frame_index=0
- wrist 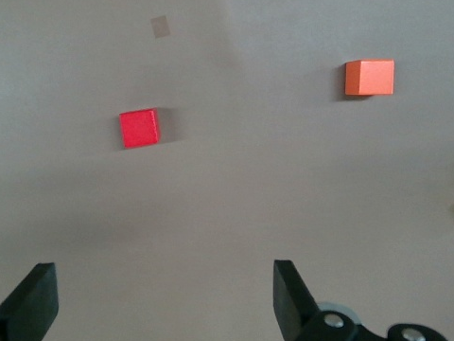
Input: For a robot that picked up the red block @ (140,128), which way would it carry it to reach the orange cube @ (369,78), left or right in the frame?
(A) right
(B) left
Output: A
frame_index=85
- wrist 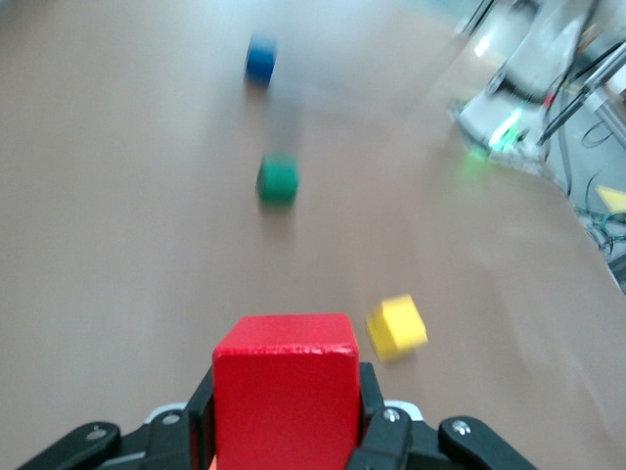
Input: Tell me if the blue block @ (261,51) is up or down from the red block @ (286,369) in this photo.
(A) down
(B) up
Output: B
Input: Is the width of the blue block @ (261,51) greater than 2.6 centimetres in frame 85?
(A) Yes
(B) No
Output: A
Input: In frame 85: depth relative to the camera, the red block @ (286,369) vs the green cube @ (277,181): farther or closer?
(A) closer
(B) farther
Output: A
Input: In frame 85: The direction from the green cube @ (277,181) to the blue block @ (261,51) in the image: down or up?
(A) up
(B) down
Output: A
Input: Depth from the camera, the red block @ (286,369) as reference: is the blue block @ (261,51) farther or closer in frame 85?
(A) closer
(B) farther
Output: B
